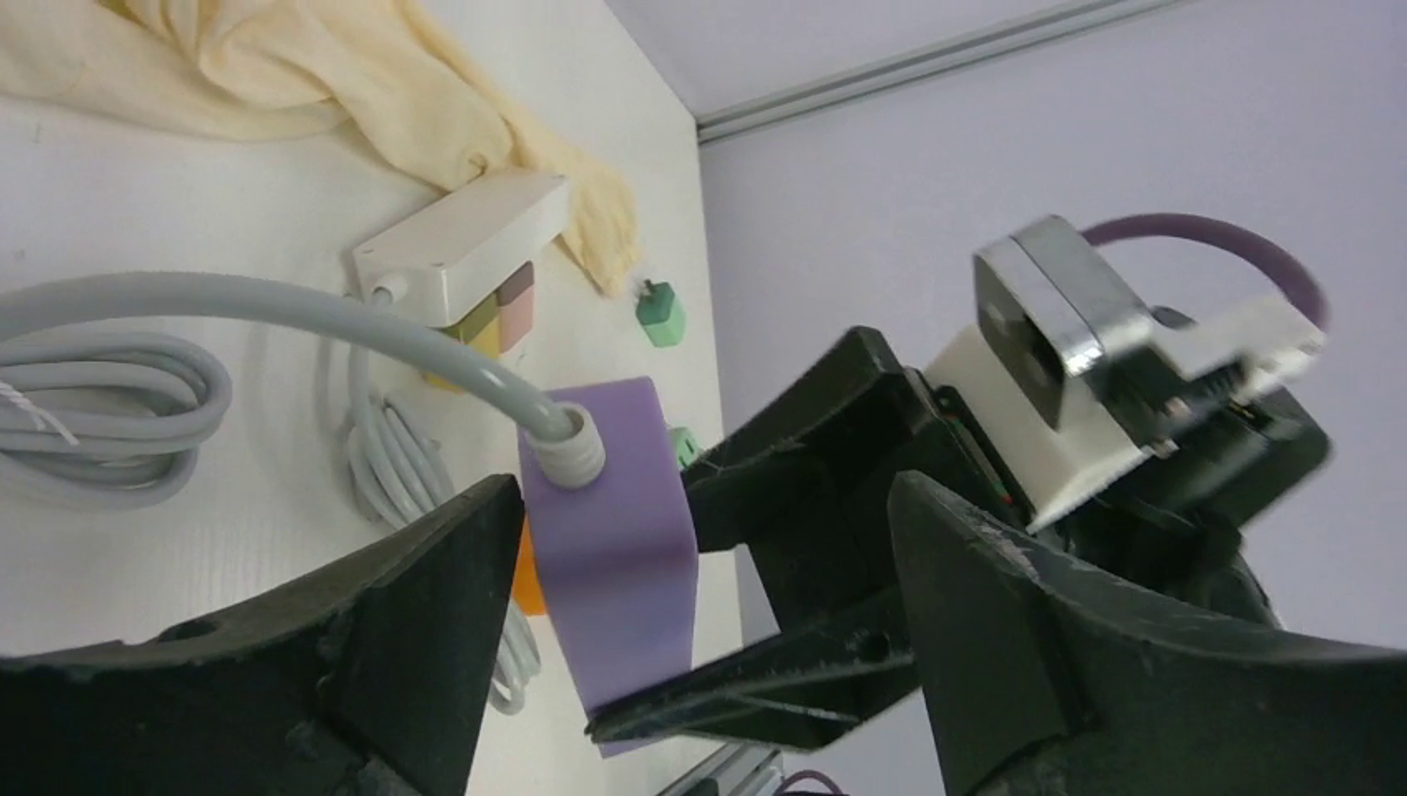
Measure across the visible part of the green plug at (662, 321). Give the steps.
Real size ≈ 6.2 cm
Opposite edges: (646, 284), (673, 344)
Size in the image = √((673 - 646)² + (344 - 284)²) = 66 px
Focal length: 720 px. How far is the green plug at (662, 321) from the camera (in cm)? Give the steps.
Distance = focal length × real size / size in the image = 720 × 6.2 / 66 = 67.6 cm
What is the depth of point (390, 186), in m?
0.378
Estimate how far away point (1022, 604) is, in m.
0.087
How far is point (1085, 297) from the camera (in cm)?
16.5
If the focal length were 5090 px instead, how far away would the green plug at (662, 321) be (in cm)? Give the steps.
Distance = focal length × real size / size in the image = 5090 × 6.2 / 66 = 478.2 cm
